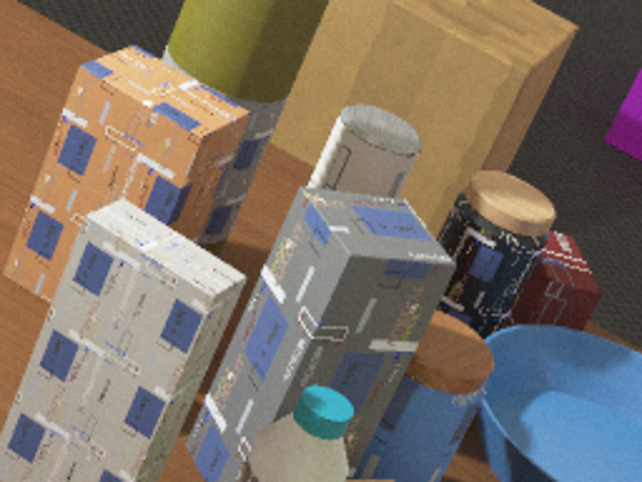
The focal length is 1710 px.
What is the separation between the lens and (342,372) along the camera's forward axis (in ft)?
3.202

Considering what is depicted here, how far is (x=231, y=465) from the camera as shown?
1009 millimetres

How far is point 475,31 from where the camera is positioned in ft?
9.419

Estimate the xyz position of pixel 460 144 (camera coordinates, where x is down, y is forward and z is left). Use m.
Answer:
(-0.163, 2.881, -0.235)

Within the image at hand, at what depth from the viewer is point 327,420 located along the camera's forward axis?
36.07 inches

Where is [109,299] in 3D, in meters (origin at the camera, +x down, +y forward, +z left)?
(0.030, 0.899, 0.109)

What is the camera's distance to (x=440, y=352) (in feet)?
3.367

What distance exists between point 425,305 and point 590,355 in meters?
0.356

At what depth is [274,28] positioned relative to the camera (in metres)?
1.111

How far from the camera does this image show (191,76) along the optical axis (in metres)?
1.134

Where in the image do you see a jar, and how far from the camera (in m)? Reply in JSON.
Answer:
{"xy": [492, 247], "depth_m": 1.226}

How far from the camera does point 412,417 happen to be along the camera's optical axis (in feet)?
3.352
